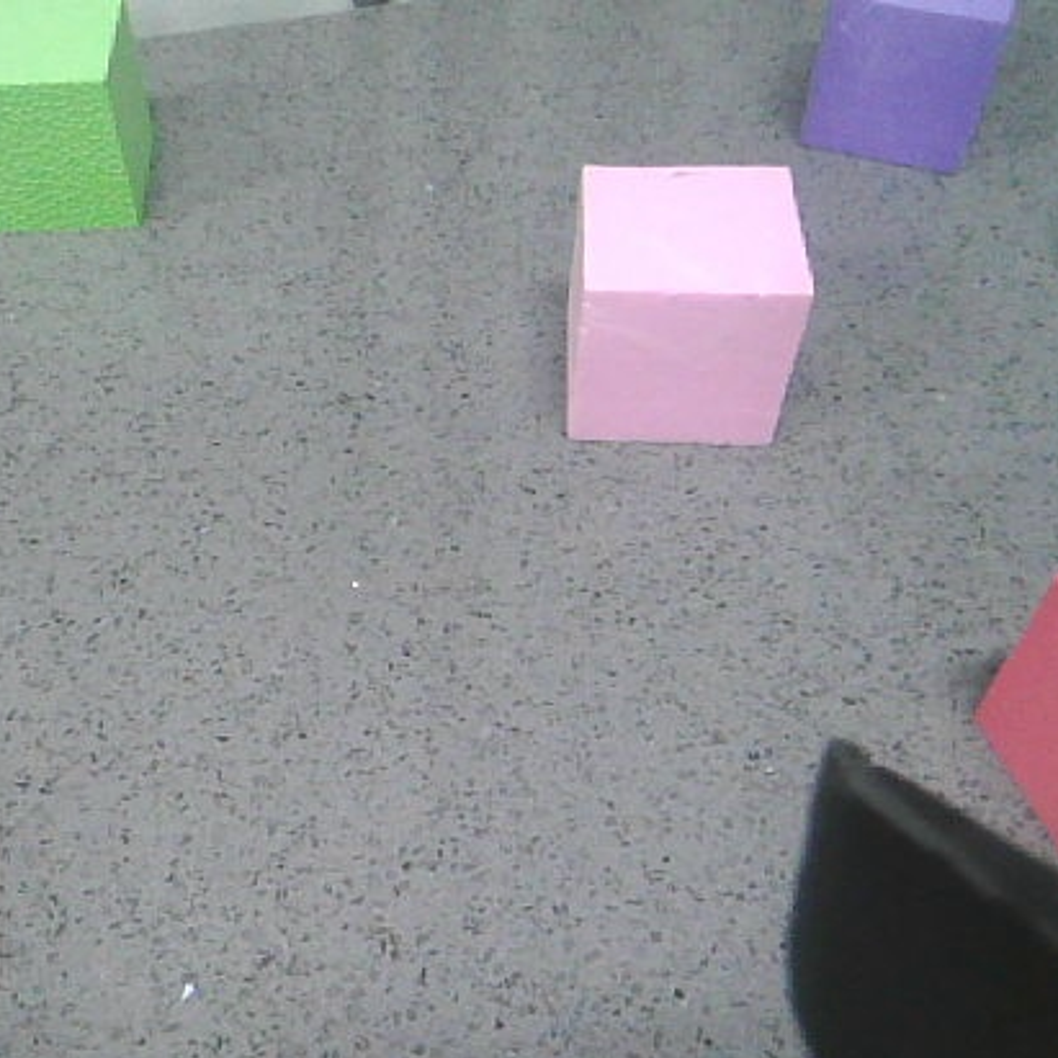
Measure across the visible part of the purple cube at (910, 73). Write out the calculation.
True size ~ 6.0 cm
Edge pixels: (818, 56), (990, 89)
Size in the image = sqrt((990 - 818)**2 + (89 - 56)**2) = 175 px
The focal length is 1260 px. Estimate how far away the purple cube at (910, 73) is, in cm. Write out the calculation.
Distance = focal length * true size / size in the image = 1260 * 6.0 / 175 = 43.2 cm
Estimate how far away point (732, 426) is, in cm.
38.3
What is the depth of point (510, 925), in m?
0.296
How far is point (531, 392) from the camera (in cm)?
40.9
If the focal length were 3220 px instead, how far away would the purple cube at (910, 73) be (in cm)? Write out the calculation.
Distance = focal length * true size / size in the image = 3220 * 6.0 / 175 = 110.4 cm
